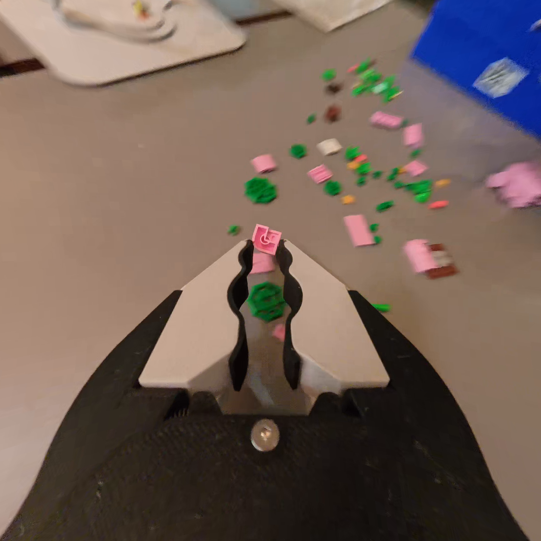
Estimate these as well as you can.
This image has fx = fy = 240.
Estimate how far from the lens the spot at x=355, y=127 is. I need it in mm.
I'd estimate 292 millimetres.
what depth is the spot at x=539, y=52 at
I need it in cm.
It's about 31.6 centimetres away.
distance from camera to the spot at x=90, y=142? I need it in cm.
Around 20.5 centimetres.
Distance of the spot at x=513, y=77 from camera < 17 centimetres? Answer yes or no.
No
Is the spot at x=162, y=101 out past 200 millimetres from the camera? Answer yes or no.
Yes
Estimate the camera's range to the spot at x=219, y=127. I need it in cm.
I'd estimate 24.4 centimetres.
